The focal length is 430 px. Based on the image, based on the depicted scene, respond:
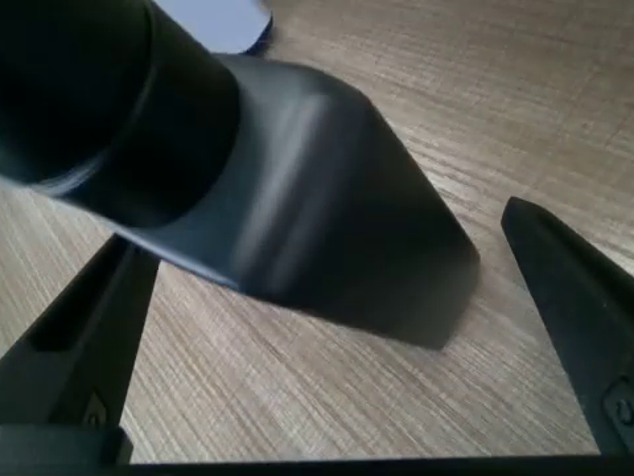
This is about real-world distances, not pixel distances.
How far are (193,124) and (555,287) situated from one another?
85 millimetres

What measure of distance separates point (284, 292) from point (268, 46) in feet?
0.676

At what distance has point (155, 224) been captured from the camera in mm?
73

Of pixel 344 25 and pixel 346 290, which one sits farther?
pixel 344 25

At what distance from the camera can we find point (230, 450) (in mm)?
169

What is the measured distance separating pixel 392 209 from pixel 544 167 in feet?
0.302

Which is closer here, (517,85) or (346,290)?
(346,290)

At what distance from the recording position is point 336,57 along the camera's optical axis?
209 mm

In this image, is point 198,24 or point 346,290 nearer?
point 346,290

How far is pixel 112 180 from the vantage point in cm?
6.2

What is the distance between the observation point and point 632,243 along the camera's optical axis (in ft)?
0.435

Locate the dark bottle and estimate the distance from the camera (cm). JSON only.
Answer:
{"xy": [274, 198], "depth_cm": 6.7}

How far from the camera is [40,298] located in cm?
26.6

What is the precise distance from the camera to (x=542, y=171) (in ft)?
0.494

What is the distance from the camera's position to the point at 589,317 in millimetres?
86

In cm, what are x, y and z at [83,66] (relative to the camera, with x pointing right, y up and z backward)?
(-2.9, 2.2, -5.3)

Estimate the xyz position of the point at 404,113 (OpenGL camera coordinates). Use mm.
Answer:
(37, 52, -182)

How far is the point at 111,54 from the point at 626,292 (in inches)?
3.79
